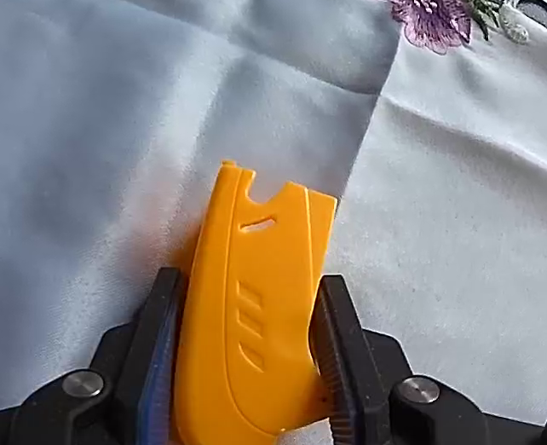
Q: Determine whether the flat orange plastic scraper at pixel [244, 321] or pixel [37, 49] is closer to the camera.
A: the flat orange plastic scraper at pixel [244, 321]
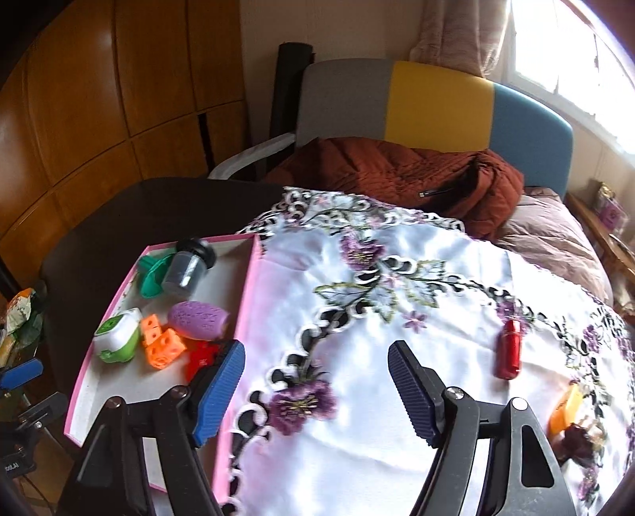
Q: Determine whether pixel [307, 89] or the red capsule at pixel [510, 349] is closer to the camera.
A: the red capsule at pixel [510, 349]
